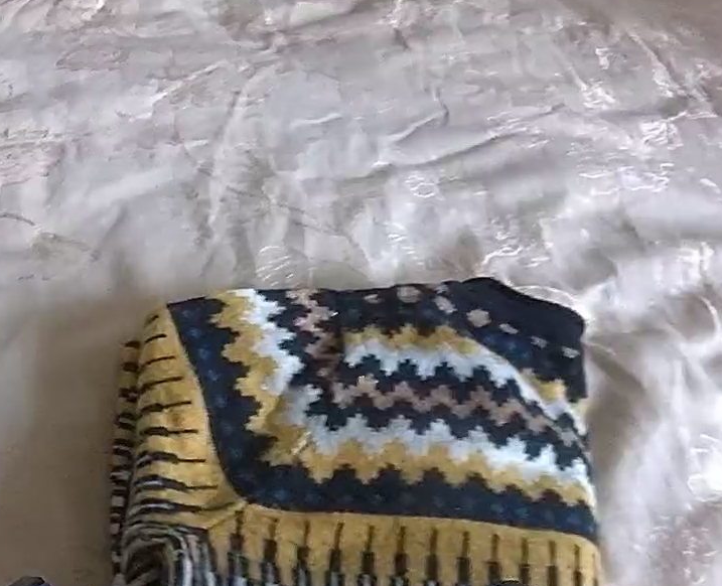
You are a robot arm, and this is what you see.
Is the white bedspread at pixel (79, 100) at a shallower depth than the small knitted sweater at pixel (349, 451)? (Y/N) N
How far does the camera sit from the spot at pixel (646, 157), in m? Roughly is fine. 0.57
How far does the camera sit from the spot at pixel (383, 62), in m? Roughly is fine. 0.57
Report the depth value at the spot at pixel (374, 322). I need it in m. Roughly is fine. 0.35
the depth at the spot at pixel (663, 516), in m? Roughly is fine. 0.34
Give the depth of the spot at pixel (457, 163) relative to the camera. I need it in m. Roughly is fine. 0.50
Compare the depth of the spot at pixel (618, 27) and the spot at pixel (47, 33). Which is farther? spot at pixel (618, 27)
